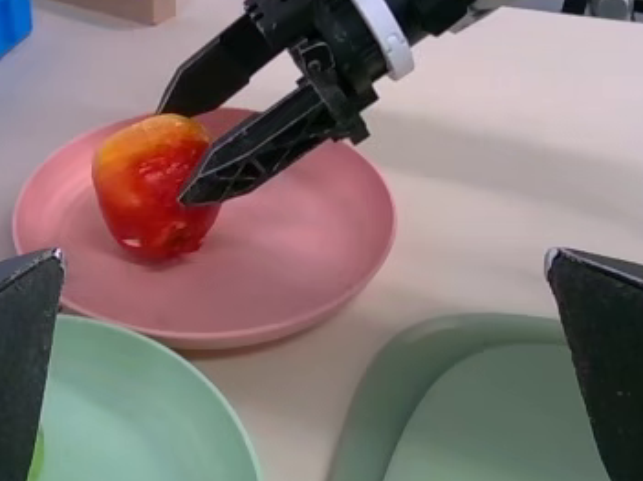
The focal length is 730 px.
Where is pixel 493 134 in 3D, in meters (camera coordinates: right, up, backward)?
(0.111, 0.070, -0.486)

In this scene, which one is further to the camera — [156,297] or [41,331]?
[156,297]

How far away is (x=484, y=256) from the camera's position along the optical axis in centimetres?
38.2

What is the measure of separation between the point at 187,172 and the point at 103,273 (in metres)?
0.06

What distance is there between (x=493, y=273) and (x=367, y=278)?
0.253ft

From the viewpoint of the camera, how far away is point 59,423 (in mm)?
275

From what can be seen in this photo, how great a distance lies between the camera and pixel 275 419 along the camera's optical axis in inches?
11.42

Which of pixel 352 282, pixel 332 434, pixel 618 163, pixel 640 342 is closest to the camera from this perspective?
pixel 640 342

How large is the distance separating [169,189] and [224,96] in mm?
71

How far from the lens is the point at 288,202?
0.41m

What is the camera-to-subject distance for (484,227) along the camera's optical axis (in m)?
0.40

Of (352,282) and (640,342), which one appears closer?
(640,342)

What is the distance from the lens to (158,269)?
13.80 inches

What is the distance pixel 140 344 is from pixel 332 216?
139 millimetres

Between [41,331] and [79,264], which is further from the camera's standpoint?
[79,264]

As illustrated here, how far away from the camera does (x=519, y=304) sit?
1.161 feet

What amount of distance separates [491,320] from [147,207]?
0.17 meters

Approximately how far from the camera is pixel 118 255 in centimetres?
35.7

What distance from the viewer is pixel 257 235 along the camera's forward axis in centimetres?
38.0

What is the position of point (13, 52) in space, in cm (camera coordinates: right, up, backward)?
(-24.5, 15.1, -55.6)

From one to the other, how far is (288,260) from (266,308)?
40 mm

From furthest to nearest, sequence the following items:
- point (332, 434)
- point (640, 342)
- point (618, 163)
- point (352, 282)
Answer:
point (618, 163)
point (352, 282)
point (332, 434)
point (640, 342)

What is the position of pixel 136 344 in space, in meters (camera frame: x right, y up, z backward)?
(-0.077, -0.043, -0.295)
